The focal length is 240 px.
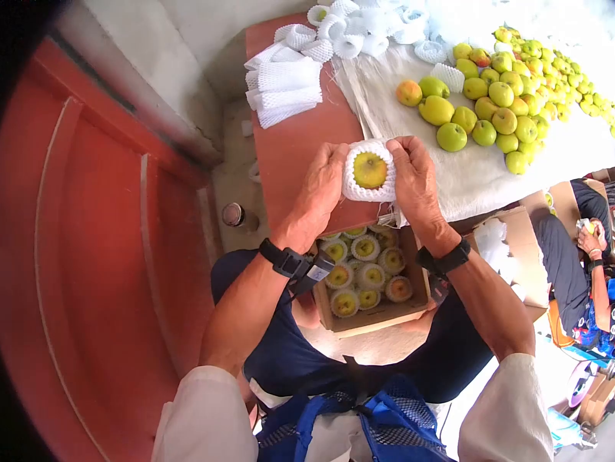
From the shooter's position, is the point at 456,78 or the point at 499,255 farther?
the point at 499,255

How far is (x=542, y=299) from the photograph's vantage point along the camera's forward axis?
481 millimetres

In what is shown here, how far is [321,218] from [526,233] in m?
0.742

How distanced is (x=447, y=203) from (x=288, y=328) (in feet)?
1.265

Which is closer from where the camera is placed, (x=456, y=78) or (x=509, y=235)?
(x=456, y=78)

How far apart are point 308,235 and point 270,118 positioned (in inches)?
11.91

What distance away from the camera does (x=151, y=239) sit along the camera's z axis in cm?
47.7

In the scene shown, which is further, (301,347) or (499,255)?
(499,255)

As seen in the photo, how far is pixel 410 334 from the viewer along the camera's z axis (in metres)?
0.736

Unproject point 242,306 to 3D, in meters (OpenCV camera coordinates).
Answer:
(-0.091, 0.102, 0.306)

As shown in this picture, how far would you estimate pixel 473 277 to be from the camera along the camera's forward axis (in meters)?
0.255

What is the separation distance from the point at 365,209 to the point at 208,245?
58.0 cm

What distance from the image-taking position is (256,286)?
0.306 metres

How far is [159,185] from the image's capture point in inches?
22.58

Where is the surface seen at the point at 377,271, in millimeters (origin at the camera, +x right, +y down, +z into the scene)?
(207, 120, 672)

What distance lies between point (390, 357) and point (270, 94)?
0.906 metres

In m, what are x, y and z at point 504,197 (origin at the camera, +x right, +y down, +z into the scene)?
(0.421, -0.078, 0.376)

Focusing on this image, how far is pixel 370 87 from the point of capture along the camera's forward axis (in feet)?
1.508

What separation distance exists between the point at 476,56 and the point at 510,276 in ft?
2.596

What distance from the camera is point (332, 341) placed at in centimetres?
76.8

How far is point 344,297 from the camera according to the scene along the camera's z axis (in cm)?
62.9
